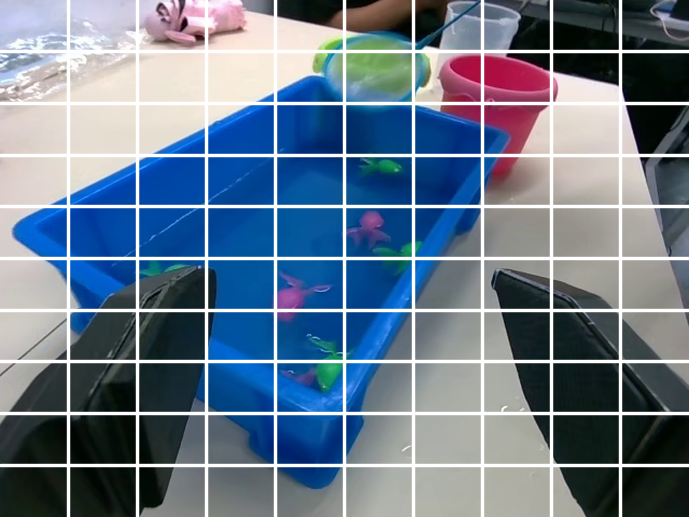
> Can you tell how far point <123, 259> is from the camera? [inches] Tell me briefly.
The range from the camera to point <123, 259> is 11.2 inches.
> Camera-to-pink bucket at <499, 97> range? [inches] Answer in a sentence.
The distance from the camera to the pink bucket at <499, 97> is 15.4 inches.
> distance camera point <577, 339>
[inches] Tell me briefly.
Measured from the camera, point <577, 339> is 2.7 inches away.
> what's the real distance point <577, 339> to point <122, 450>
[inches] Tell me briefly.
The distance of point <577, 339> from point <122, 450> is about 2.9 inches.
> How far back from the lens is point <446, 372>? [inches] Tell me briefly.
The z-distance from the camera to point <446, 372> is 10.5 inches.
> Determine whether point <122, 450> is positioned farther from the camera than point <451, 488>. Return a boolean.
False
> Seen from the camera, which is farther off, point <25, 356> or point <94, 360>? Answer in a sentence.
Of point <25, 356> and point <94, 360>, the more remote from the camera is point <25, 356>.
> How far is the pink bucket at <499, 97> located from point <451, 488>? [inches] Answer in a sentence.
The estimated distance from point <451, 488> to the pink bucket at <499, 97> is 13.2 inches.
